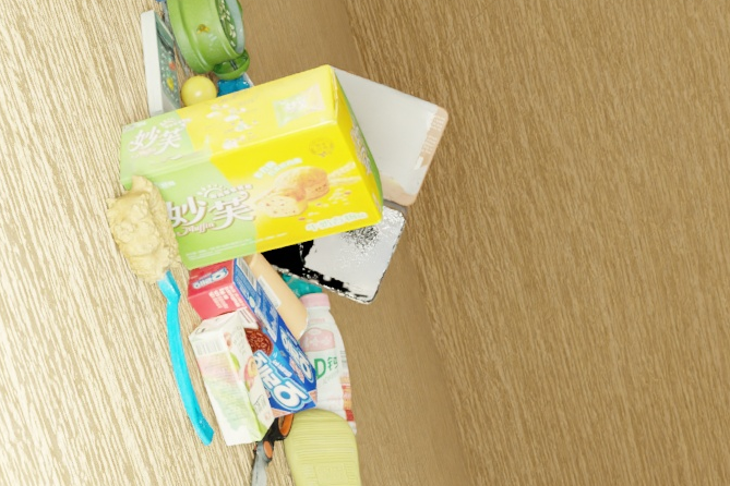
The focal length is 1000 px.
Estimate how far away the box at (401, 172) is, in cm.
125.4
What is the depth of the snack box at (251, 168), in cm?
93.7
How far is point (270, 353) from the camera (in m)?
1.034
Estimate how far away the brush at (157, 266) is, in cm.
88.9
